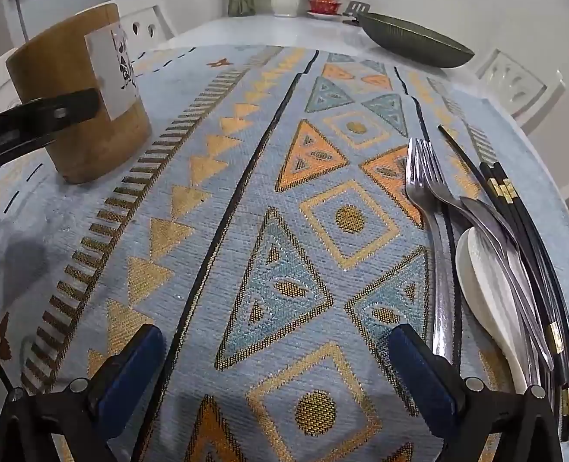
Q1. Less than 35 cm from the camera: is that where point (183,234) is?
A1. yes

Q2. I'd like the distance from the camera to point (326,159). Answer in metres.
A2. 0.193 m from the camera.

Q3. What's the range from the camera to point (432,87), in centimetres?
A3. 34.4 cm, roughly.

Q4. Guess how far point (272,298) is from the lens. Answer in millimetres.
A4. I'd estimate 129 mm.

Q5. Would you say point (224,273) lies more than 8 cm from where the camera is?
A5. yes

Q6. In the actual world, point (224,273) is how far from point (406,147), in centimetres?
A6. Looks like 18.5 cm.

